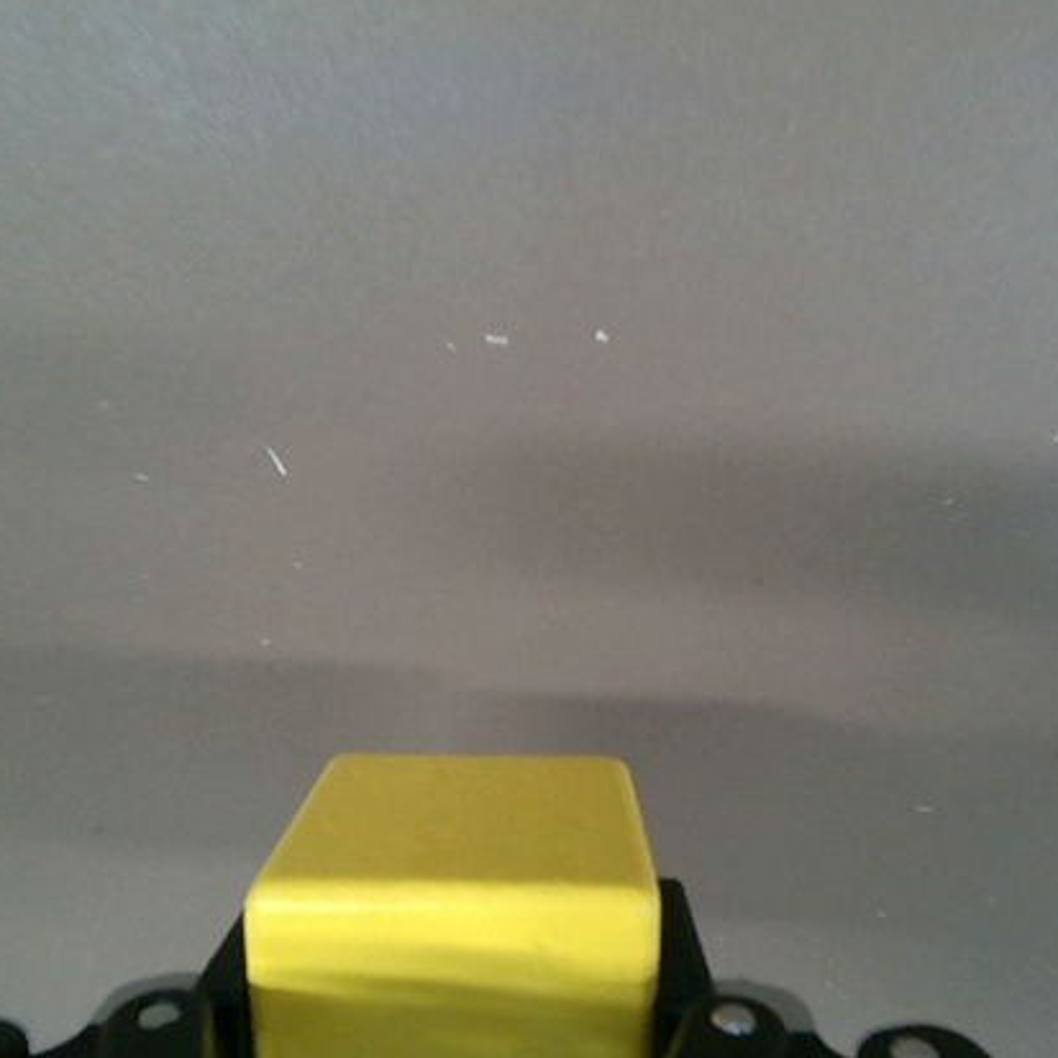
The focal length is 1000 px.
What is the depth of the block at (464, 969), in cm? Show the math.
Real size ≈ 4.9 cm
Endpoints: (249, 969), (657, 969)
Size in the image = 657 − 249 = 408 px
Distance = focal length × real size ÷ size in the image = 1000 × 4.9 ÷ 408 = 12.0 cm
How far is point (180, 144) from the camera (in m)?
0.199
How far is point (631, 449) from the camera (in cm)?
21.5
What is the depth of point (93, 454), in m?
0.218
